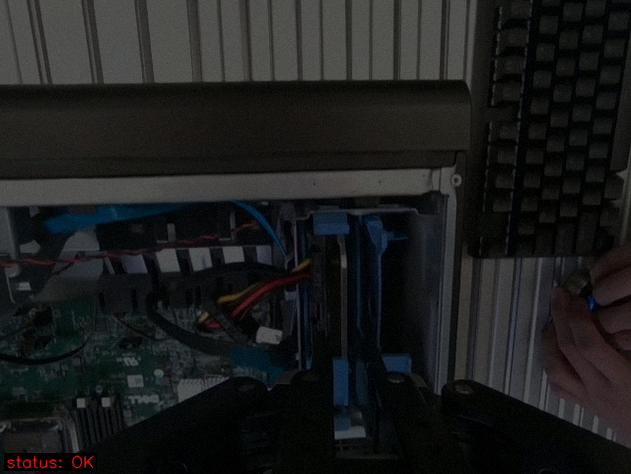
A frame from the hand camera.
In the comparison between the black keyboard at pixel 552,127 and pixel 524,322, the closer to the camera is the black keyboard at pixel 552,127.
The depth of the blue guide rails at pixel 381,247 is 0.201 m.
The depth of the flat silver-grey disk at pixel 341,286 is 0.198 m.
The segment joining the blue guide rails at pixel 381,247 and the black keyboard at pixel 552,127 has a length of 0.213 m.
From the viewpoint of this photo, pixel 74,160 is 0.157 m away.
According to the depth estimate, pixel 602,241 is 0.335 m from the camera.
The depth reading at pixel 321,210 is 0.183 m.
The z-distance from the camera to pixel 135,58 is 0.311 m.
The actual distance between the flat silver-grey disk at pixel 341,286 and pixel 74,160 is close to 0.132 m.
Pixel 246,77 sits 0.319 m from the camera.
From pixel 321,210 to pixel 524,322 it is 0.301 m.
